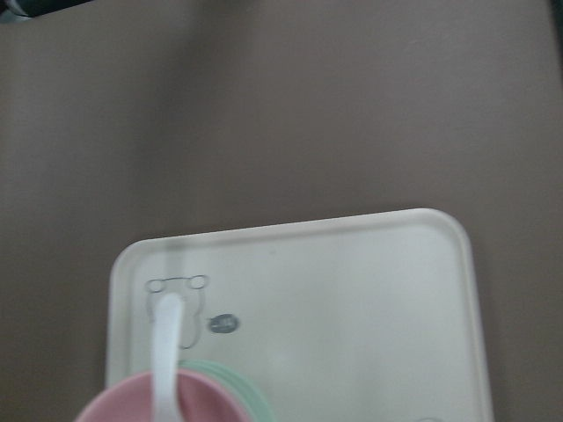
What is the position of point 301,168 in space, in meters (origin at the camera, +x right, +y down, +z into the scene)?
(0.017, -0.037, 0.368)

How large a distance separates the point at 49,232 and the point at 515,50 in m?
0.47

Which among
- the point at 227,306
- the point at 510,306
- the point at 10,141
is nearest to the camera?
the point at 510,306

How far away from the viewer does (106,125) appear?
16.73 inches

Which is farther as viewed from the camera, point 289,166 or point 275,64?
point 275,64

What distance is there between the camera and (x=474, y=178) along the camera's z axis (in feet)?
1.09

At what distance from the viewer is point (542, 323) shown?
30.2 centimetres

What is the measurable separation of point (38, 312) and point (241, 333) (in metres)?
0.21

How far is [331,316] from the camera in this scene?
0.34 metres

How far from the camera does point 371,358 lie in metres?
0.32

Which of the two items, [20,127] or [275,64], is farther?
[20,127]

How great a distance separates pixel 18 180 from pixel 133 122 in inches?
5.64

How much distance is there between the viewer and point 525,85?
340 mm

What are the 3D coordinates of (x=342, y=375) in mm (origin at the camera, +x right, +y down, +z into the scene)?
(48, 132, 324)

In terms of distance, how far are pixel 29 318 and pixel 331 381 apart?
298 millimetres

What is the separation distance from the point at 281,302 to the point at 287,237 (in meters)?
0.06

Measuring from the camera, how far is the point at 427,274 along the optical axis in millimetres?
325

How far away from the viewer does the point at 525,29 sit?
13.72 inches

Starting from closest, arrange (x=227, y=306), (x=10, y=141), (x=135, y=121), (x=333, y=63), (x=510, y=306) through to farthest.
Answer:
1. (x=510, y=306)
2. (x=227, y=306)
3. (x=333, y=63)
4. (x=135, y=121)
5. (x=10, y=141)

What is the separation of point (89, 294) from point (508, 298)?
36.6 centimetres

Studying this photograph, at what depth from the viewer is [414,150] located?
34.9 cm

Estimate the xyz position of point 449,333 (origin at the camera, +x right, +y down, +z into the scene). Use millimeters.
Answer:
(129, 95, 313)

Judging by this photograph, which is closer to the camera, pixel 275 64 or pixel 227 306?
pixel 227 306
